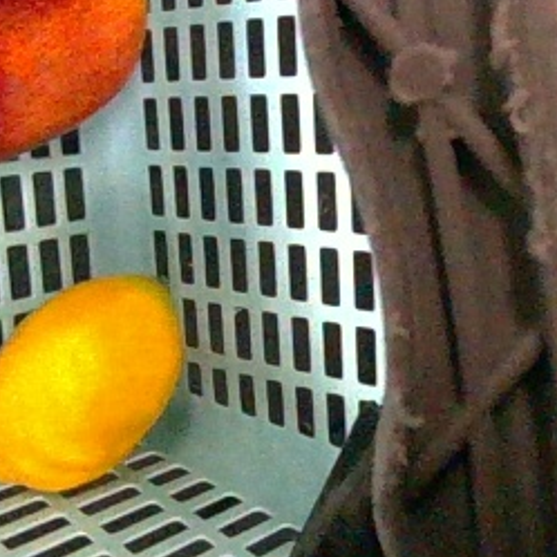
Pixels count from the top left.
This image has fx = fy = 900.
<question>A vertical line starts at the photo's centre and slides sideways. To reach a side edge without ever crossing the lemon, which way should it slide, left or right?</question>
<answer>Right</answer>
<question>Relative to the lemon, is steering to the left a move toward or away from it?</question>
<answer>Toward</answer>
